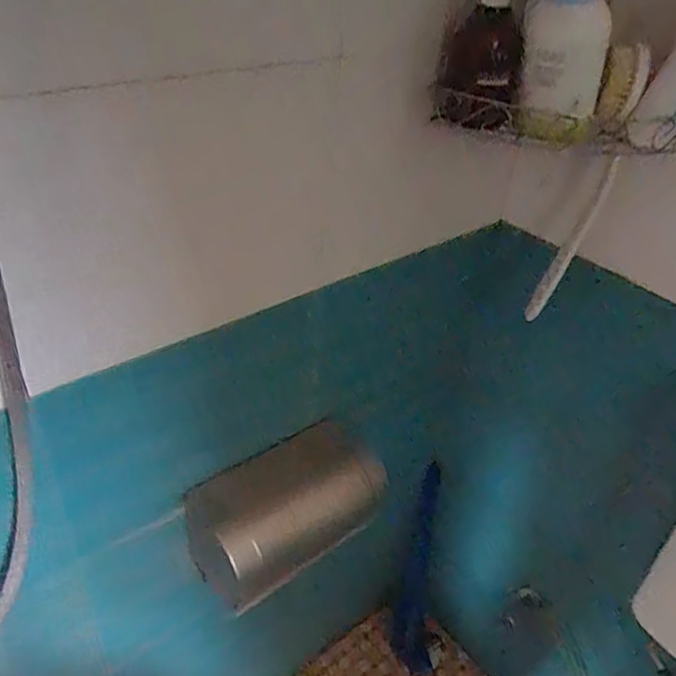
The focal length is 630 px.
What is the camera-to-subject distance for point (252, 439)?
0.78 metres

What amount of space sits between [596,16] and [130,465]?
63.3 cm

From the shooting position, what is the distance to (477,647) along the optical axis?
124.3cm

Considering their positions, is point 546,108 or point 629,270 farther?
point 629,270

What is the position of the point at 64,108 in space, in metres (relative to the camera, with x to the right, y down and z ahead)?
(-0.208, -0.175, 0.478)

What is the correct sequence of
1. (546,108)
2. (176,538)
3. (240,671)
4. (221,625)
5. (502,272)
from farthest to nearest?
(240,671) → (221,625) → (502,272) → (176,538) → (546,108)

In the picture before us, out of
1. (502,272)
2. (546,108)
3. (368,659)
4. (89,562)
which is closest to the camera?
(546,108)

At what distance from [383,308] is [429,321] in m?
0.08

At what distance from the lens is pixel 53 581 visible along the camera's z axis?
67.5 centimetres

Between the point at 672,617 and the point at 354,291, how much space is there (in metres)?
0.60

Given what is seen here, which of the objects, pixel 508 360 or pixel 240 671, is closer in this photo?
pixel 508 360

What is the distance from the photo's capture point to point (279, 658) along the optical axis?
116.3 centimetres

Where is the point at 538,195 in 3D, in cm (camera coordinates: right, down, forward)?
(25.0, -17.8, 78.5)

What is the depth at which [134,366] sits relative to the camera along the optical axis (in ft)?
1.96

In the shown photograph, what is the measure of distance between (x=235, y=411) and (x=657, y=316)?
0.54 metres

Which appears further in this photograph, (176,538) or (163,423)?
(176,538)

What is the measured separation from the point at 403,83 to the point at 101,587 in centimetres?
67.9

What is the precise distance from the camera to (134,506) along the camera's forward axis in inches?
27.29

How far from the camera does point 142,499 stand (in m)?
0.70

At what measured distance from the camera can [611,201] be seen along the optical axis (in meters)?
0.74

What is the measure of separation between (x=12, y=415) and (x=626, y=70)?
0.68m

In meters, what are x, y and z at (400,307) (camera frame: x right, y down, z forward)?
(0.091, -0.044, 0.910)

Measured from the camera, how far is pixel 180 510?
744mm
